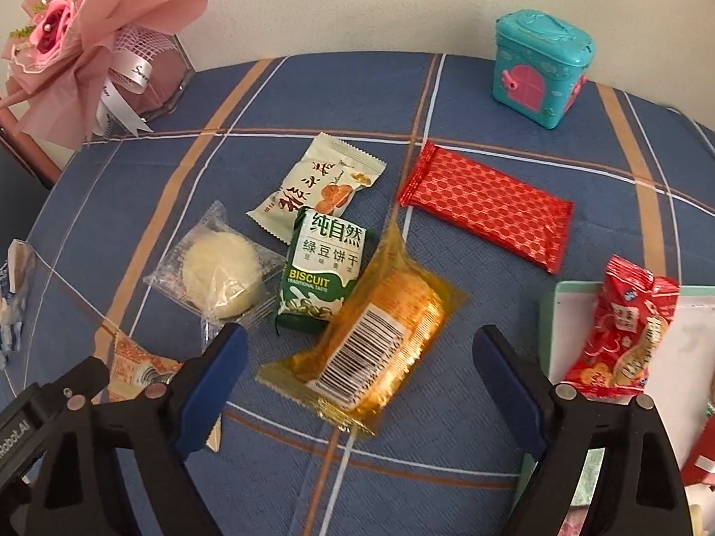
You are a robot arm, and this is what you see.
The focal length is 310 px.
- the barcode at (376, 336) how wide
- 22 millimeters
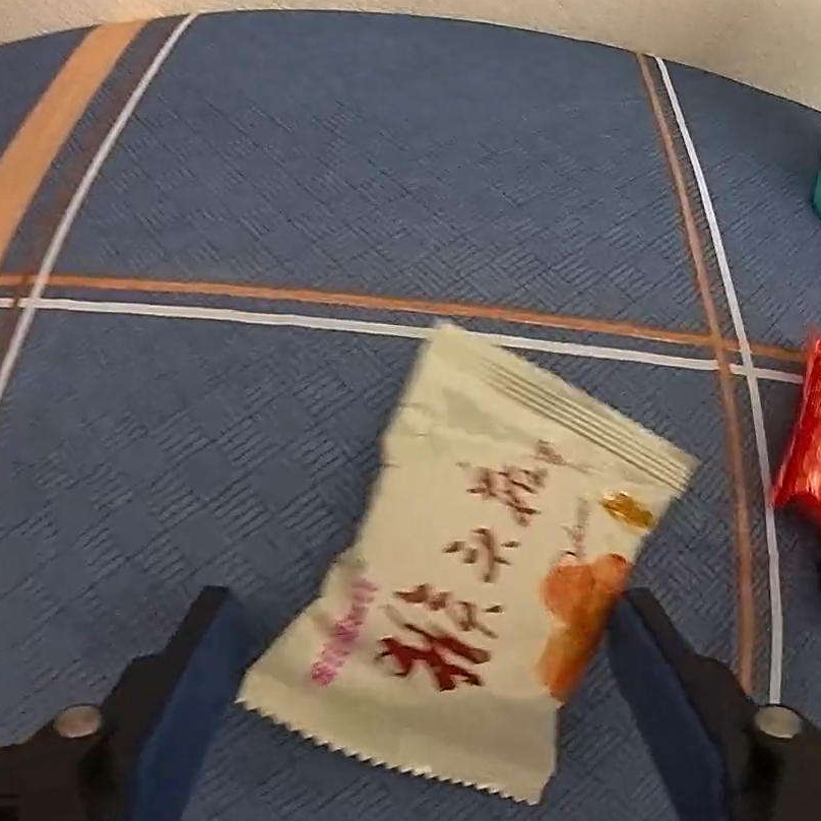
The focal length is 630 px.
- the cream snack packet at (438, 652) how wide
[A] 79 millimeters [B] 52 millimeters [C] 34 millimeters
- B
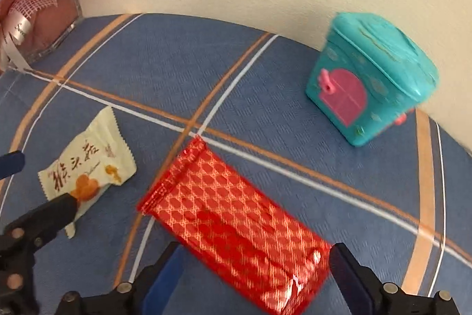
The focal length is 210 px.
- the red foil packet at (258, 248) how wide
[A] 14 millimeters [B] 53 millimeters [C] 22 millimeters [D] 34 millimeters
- B
